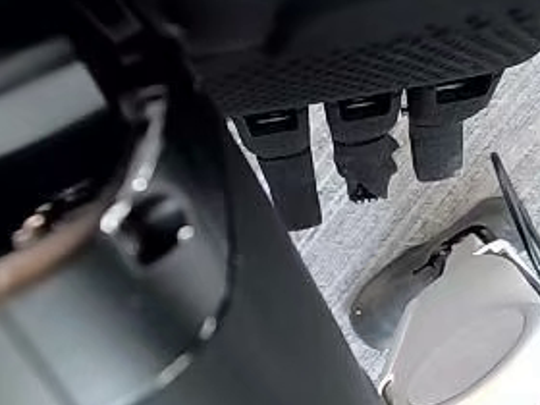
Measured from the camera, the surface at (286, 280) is 6.7 cm away.
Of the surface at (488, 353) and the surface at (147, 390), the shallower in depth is the surface at (147, 390).
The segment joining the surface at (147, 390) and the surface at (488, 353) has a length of 24.0 cm.
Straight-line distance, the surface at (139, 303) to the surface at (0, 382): 1.2 cm.
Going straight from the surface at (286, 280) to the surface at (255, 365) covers 1.1 cm.
